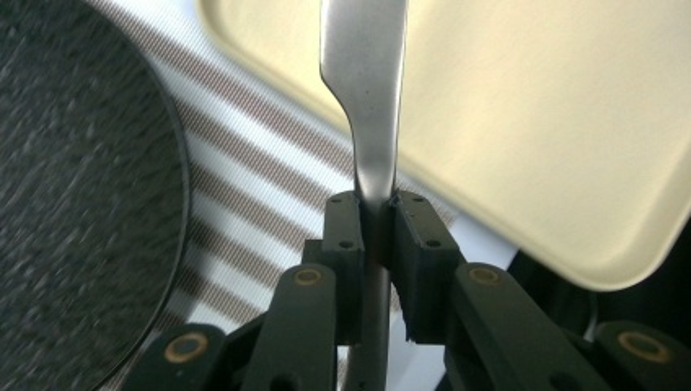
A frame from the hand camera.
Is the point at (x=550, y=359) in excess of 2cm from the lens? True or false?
true
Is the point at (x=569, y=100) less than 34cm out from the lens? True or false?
true
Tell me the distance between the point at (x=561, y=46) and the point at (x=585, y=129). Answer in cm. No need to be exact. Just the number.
5
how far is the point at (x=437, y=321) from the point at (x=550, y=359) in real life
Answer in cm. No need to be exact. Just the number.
3
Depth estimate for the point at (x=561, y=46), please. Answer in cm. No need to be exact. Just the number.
19
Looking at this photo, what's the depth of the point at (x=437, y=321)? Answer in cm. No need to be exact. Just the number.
7
